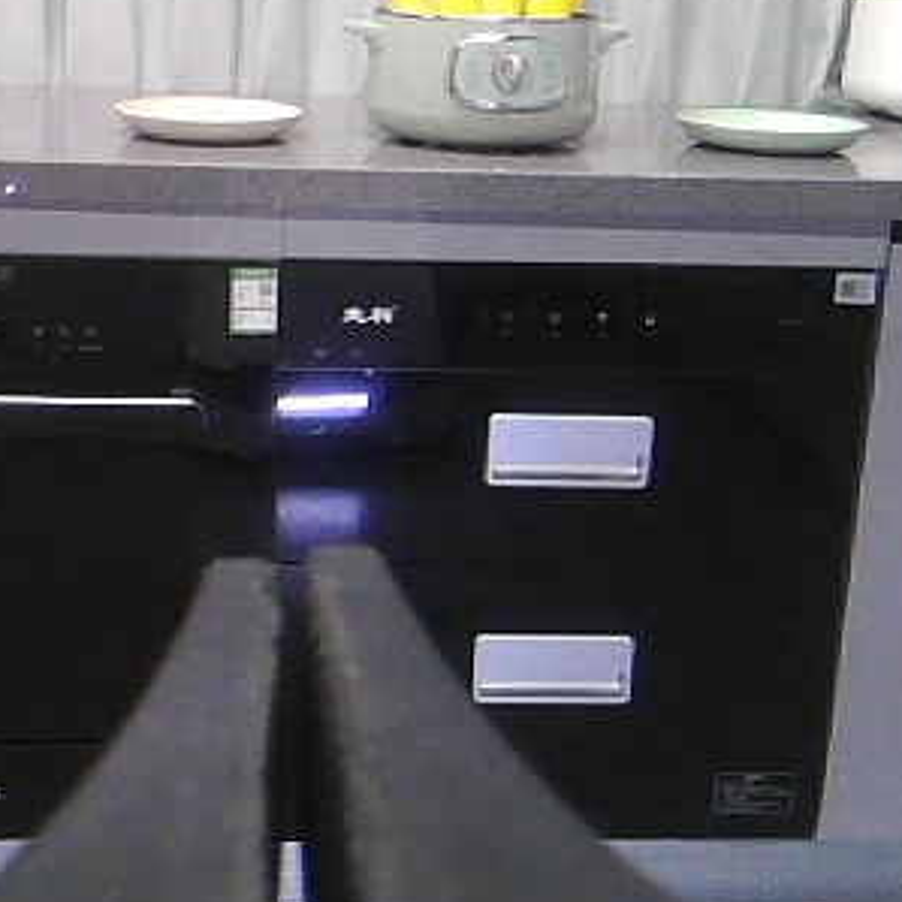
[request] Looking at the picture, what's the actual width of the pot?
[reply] 0.12 meters.
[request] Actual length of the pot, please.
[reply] 0.23 meters.
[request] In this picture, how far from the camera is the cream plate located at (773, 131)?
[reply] 1.53 meters.
